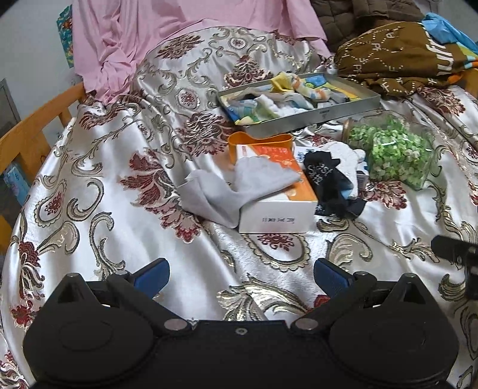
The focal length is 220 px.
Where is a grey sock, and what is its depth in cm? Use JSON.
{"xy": [239, 182], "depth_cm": 22.4}
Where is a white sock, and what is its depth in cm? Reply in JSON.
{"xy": [346, 156], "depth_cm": 27.8}
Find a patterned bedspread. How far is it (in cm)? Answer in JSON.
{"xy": [119, 179], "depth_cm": 25.1}
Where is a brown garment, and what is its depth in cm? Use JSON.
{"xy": [397, 57], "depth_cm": 38.4}
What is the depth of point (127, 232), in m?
0.200
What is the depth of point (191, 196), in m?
0.207
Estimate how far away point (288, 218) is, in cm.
22.1
